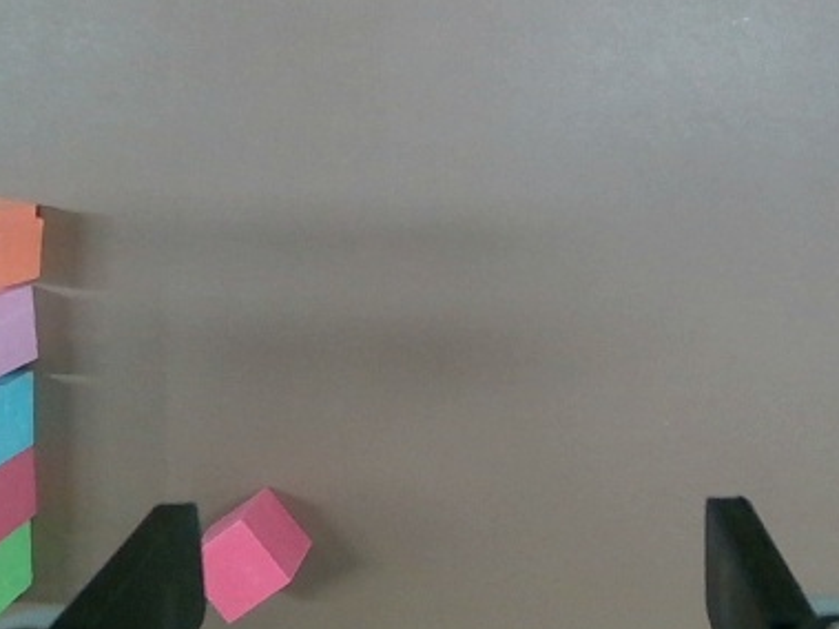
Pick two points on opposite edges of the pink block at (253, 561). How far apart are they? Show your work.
Real size ≈ 6.5 cm
Edge pixels: (224, 519), (275, 591)
Apparent size = √((275 − 224)² + (591 − 519)²) = 88 px
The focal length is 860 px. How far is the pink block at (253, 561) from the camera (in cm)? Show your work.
Depth = focal length × real size ÷ apparent size = 860 × 6.5 ÷ 88 = 63.5 cm
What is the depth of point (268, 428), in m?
0.674
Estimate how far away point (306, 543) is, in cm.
67.2
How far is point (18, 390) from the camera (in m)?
0.662
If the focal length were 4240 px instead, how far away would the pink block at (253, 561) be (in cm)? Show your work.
Depth = focal length × real size ÷ apparent size = 4240 × 6.5 ÷ 88 = 313.2 cm
